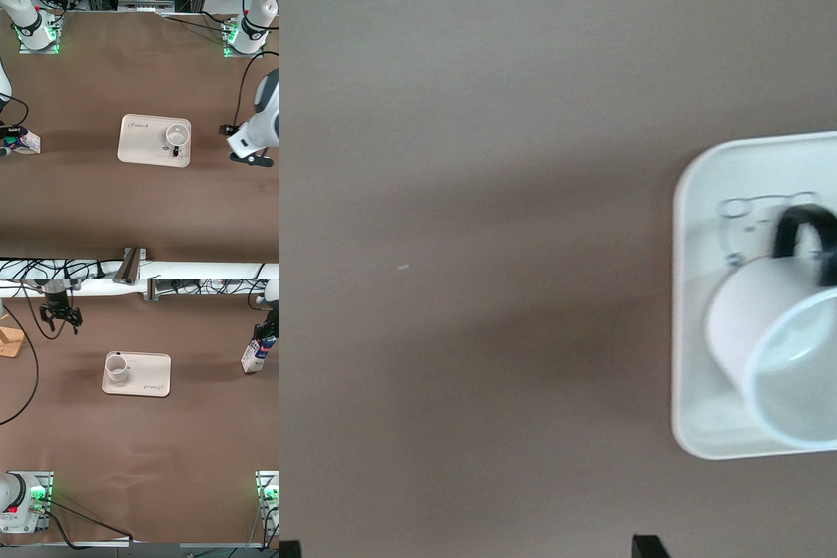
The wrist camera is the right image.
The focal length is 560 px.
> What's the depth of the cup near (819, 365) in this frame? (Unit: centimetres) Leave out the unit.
38.2
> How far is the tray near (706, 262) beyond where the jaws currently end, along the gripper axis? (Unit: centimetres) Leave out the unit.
19.8
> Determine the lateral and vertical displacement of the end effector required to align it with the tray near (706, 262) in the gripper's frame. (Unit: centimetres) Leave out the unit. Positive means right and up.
(+13.7, +9.3)
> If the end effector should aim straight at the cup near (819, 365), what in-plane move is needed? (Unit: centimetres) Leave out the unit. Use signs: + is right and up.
(+22.5, +2.5)
